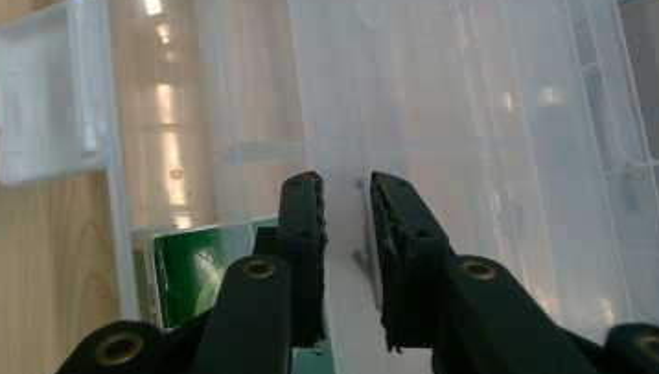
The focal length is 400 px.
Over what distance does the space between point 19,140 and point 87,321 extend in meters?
0.104

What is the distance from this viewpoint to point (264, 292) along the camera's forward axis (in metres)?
0.065

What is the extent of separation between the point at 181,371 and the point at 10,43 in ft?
0.581

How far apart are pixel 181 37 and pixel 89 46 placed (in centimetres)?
13.0

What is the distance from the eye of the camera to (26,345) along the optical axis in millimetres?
191

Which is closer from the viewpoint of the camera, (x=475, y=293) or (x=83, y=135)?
(x=475, y=293)

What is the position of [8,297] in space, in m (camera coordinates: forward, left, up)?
(0.189, 0.159, -0.055)

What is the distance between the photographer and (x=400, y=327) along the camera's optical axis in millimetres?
78

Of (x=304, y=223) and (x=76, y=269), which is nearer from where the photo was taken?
(x=304, y=223)

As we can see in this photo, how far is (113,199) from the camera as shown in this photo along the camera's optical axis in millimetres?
135

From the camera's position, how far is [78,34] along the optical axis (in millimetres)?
138

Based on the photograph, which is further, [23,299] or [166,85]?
[166,85]

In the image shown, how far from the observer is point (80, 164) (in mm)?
143

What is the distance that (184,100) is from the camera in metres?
0.254

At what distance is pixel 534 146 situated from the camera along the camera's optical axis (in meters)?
0.222

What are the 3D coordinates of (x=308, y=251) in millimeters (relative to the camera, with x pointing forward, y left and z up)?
(77, 4, -12)

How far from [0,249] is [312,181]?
184mm

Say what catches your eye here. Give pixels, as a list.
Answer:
- transparent inner tray wall (337, 144)
